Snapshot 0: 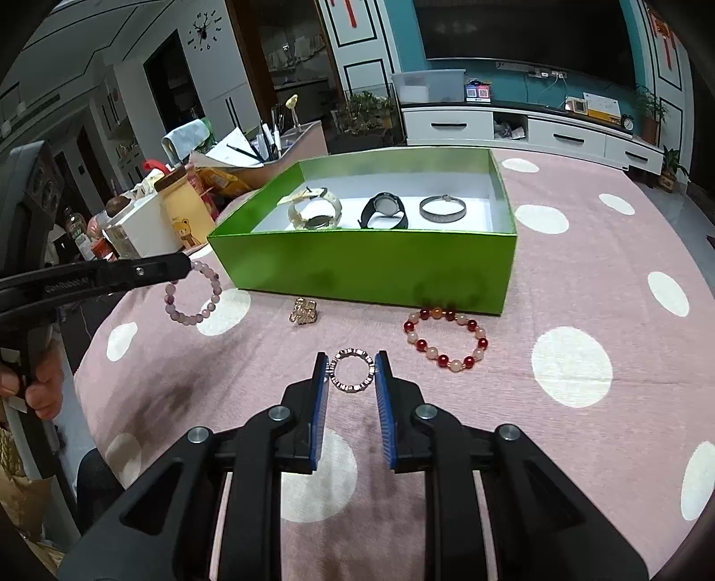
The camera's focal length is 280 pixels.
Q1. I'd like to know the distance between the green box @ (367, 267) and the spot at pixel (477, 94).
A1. around 1860 mm

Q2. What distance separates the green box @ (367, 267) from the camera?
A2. around 207 mm

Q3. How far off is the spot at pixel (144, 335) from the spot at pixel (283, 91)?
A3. around 3301 mm

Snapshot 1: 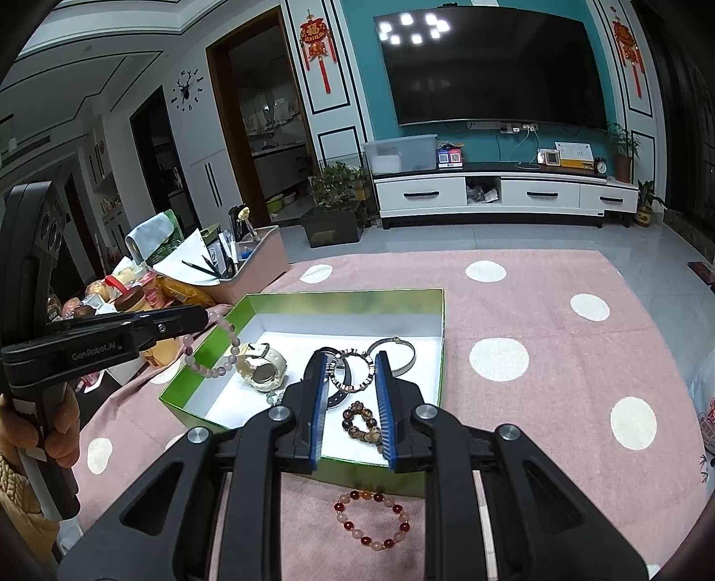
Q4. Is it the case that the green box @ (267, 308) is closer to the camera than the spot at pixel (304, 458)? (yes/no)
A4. no

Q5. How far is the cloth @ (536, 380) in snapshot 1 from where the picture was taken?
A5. around 240 mm

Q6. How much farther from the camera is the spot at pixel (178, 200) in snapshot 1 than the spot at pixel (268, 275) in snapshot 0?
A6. 3000 mm

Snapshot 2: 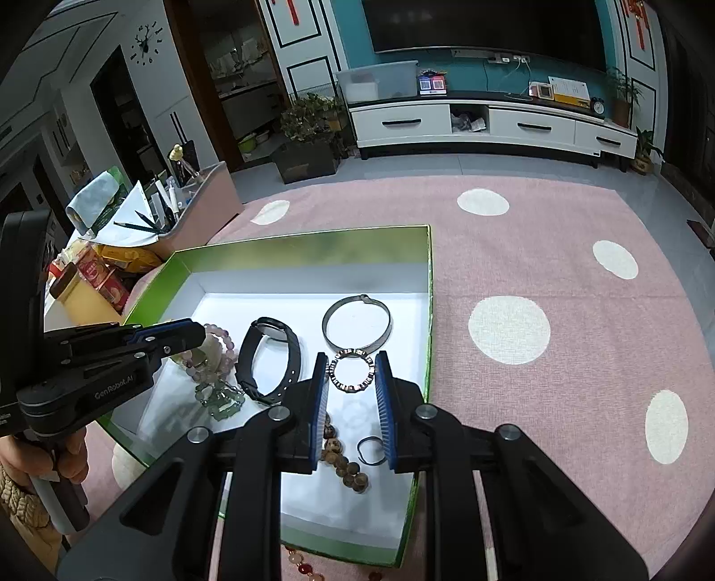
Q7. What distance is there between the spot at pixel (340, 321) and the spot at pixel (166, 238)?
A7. around 313 mm

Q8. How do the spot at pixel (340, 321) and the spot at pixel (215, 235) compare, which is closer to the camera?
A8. the spot at pixel (340, 321)

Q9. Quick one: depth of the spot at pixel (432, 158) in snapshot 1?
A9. around 1579 mm

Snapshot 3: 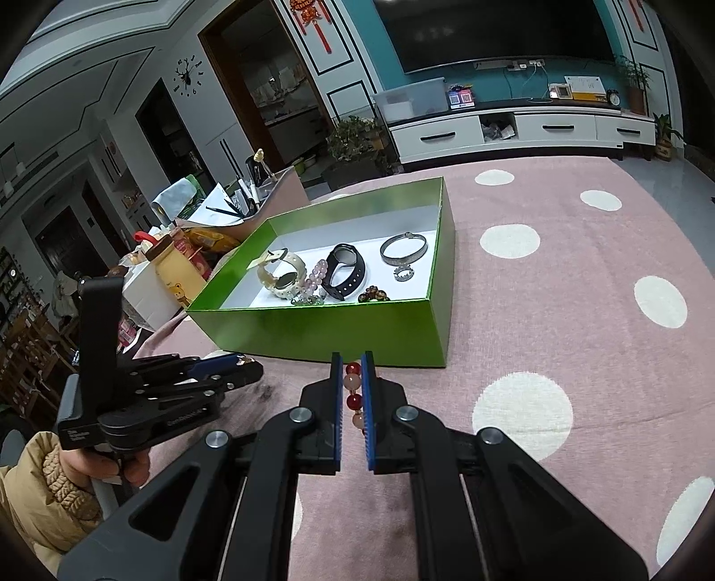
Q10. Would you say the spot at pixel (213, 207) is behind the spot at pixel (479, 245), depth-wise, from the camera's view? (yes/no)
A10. yes

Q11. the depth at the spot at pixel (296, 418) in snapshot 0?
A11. around 76 mm

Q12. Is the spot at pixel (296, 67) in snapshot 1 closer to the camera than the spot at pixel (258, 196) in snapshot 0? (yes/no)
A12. no

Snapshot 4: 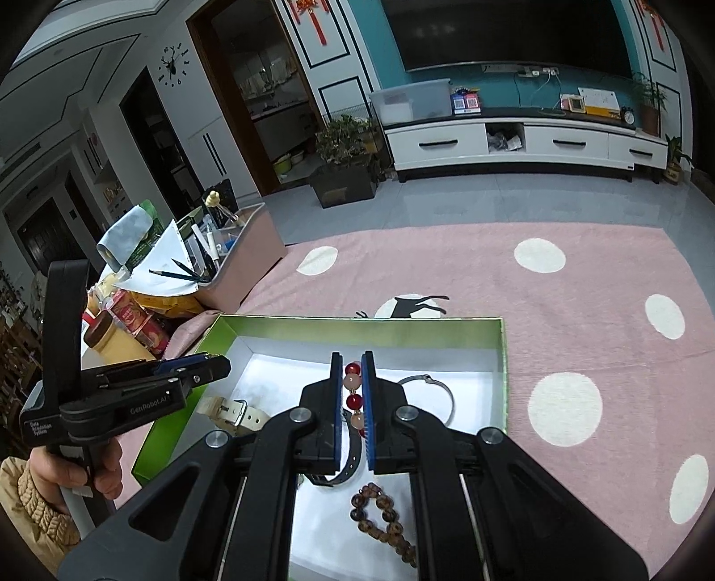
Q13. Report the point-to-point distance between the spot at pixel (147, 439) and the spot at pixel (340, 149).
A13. around 1873 mm

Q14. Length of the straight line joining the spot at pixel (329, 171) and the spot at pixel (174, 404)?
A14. around 1706 mm

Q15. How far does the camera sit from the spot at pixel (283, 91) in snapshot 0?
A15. around 2509 mm

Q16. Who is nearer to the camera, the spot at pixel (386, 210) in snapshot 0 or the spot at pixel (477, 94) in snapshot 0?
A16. the spot at pixel (386, 210) in snapshot 0

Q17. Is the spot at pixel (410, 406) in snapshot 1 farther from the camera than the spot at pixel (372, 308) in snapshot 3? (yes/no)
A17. no

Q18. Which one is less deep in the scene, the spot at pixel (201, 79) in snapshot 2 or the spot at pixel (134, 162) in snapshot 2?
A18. the spot at pixel (201, 79) in snapshot 2

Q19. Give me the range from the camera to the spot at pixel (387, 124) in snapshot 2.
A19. around 1442 mm

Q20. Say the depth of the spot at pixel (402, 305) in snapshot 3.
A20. around 163 mm

